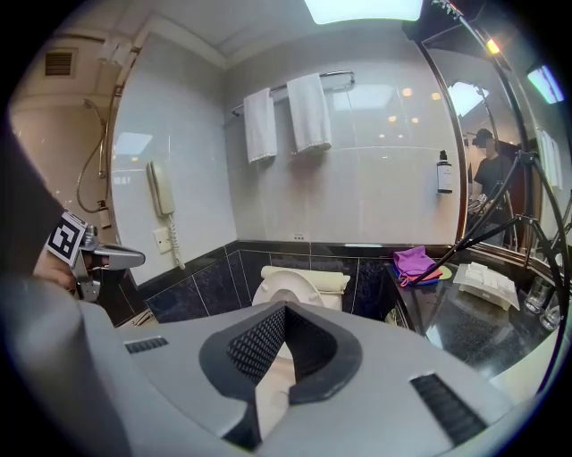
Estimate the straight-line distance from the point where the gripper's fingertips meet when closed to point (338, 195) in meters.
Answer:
0.530

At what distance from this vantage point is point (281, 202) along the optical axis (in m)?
0.644

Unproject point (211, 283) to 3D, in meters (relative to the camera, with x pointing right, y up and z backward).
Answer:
(-0.394, -0.266, -0.634)

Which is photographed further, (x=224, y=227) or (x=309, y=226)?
(x=224, y=227)

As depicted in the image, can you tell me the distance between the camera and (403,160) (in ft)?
1.297

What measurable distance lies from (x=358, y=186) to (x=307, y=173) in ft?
0.728

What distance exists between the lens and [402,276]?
15.31 inches

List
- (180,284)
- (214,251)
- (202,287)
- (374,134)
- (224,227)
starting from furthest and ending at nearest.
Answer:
(224,227) → (214,251) → (202,287) → (180,284) → (374,134)

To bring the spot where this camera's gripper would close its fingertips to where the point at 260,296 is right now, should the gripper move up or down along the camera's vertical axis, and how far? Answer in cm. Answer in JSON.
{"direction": "down", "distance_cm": 22.9}

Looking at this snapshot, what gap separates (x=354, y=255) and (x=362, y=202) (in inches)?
9.44

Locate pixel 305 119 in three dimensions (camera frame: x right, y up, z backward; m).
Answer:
(0.071, 0.430, -0.419)

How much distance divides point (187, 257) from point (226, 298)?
14.13 inches

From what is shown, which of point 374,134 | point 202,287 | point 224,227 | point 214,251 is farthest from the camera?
point 224,227

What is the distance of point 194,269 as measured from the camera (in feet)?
1.801

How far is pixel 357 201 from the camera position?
0.514 m

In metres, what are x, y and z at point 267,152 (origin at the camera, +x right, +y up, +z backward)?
(-0.076, 0.329, -0.499)

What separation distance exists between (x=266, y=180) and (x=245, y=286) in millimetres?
711

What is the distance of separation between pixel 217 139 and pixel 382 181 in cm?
85.7

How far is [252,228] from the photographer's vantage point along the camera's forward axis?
754 millimetres

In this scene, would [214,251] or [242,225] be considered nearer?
[214,251]

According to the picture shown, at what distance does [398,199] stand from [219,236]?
87.0cm

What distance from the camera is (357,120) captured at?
1.378 ft

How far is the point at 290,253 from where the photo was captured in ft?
2.284

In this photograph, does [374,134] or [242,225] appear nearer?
[374,134]

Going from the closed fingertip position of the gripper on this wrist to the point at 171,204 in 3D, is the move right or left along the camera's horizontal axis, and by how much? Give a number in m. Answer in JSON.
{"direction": "left", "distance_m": 0.415}

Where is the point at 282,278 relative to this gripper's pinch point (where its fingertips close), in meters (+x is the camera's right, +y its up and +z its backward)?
(-0.007, -0.132, -0.418)

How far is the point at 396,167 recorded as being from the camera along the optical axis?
41.5cm
